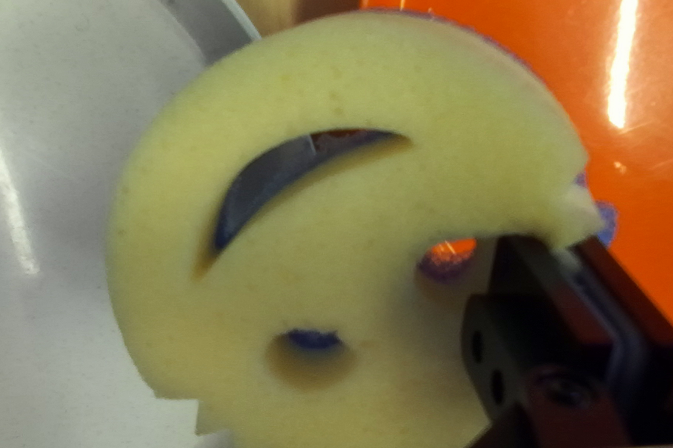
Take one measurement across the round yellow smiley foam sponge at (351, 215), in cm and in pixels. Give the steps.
Actual span: about 9.5 cm
Opposite edges: (227, 430), (460, 27)
Span in the image = sqrt((460 - 227)^2 + (430 - 27)^2) = 466 px
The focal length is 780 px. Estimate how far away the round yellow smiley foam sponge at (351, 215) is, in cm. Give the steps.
Distance from the camera = focal length * actual span / span in the image = 780 * 9.5 / 466 = 15.9 cm
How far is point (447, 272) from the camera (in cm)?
15.5
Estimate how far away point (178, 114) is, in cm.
14.2
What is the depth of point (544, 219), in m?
0.142
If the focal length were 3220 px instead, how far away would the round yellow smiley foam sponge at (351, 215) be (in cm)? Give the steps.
Distance from the camera = focal length * actual span / span in the image = 3220 * 9.5 / 466 = 65.6 cm
